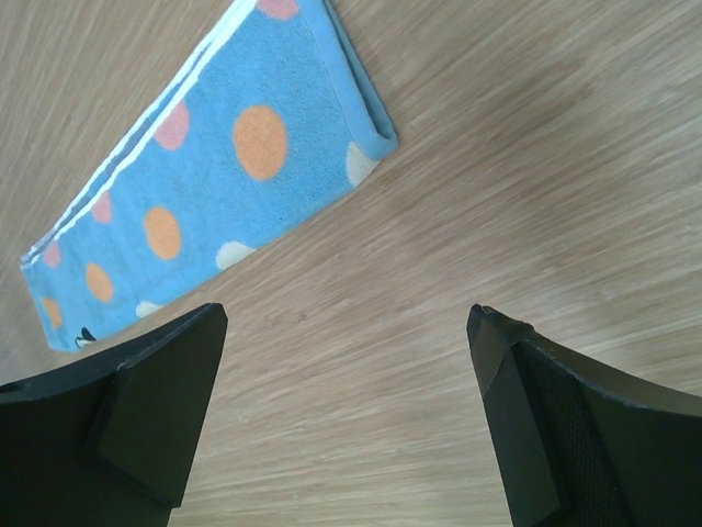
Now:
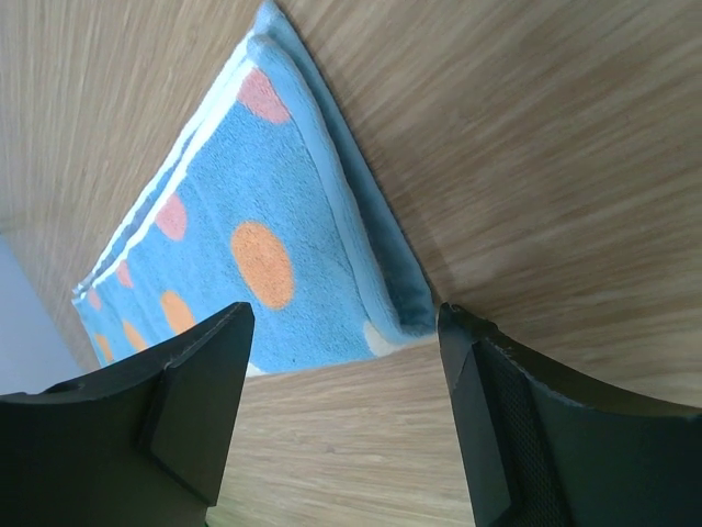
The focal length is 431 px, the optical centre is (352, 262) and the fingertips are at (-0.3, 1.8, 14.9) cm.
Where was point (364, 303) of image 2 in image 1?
[350, 128]
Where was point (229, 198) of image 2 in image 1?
[236, 90]
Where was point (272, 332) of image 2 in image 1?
[262, 203]
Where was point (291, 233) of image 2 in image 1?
[289, 104]
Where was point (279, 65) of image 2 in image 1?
out of view
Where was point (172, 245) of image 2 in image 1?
[168, 155]
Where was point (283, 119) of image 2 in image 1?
[292, 13]
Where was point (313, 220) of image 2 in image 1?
[309, 85]
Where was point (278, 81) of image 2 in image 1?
out of view
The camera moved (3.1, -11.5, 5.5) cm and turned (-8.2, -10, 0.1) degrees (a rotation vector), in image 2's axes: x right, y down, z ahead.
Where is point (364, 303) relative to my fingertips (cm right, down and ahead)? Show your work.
Match in image 1: (350, 128)
Lens distortion: small
With the camera's turn undone = (350, 128) rotated by (8.2, 10, -0.1) degrees = (428, 54)
Parallax in y = 54 - 303 = -249 px
Pixels from centre = 54 - 262 = -208 px
Depth = (focal length * move down - pixels from centre * move ahead) / parallax = (431 * (-11.5) - (-208) * 5.5) / (-249) = (-4956.5 - (-1144)) / (-249) = -3812.5 / (-249) = 15.3 cm
Right of the camera = (x - centre x) * depth / focal length = (364 - 352) * 15.3 / 431 = 0.4 cm
Down from the camera = (y - centre y) * depth / focal length = (303 - 262) * 15.3 / 431 = 1.5 cm
Offset = (right, down, depth) - fingertips = (0.4, 1.5, 15.3) - (-0.3, 1.8, 14.9) = (0.7, -0.3, 0.4) cm
Between the fingers? maybe
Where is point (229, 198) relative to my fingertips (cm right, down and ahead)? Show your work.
Match in image 1: (236, 90)
Lens distortion: small
With the camera's turn undone = (236, 90) rotated by (8.2, 10, -0.1) degrees = (308, 21)
Parallax in y = 21 - 198 = -177 px
Pixels from centre = 21 - 262 = -241 px
Depth = (focal length * move down - pixels from centre * move ahead) / parallax = (431 * (-11.5) - (-241) * 5.5) / (-177) = (-4956.5 - (-1325.5)) / (-177) = -3631 / (-177) = 20.5 cm
Right of the camera = (x - centre x) * depth / focal length = (229 - 352) * 20.5 / 431 = -5.9 cm
Down from the camera = (y - centre y) * depth / focal length = (198 - 262) * 20.5 / 431 = -3.0 cm
Offset = (right, down, depth) - fingertips = (-5.9, -3.0, 20.5) - (-0.3, 1.8, 14.9) = (-5.6, -4.8, 5.6) cm
Between the fingers? no
